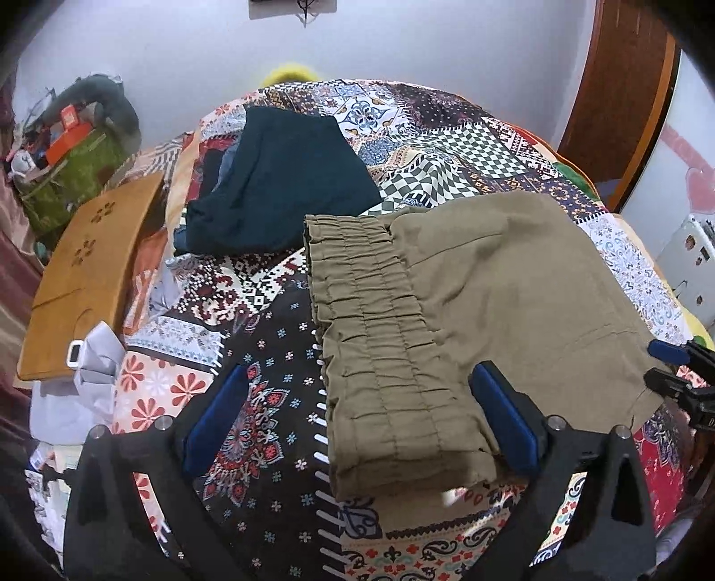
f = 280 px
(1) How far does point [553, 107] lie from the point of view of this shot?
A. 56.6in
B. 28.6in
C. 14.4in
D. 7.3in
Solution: A
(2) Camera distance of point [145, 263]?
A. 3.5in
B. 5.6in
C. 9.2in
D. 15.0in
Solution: D
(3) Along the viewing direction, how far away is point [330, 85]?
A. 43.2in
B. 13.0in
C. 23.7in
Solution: C
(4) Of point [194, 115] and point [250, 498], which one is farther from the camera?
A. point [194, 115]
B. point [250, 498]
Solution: A
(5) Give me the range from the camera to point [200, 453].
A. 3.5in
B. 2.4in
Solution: B
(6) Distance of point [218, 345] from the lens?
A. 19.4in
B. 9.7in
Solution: B
